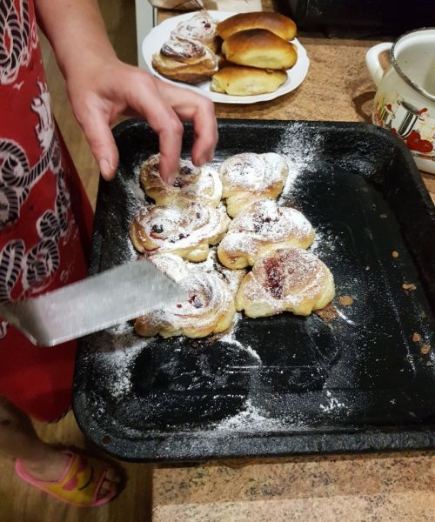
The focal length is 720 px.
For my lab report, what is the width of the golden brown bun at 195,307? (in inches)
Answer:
4.0 inches
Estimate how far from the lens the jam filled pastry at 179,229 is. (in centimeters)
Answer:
79.5 centimeters
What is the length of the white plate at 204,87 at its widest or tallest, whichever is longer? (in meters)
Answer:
0.224 meters
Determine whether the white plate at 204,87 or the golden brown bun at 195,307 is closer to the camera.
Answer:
the golden brown bun
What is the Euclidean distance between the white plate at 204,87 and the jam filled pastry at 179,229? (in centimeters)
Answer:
26.0 centimeters
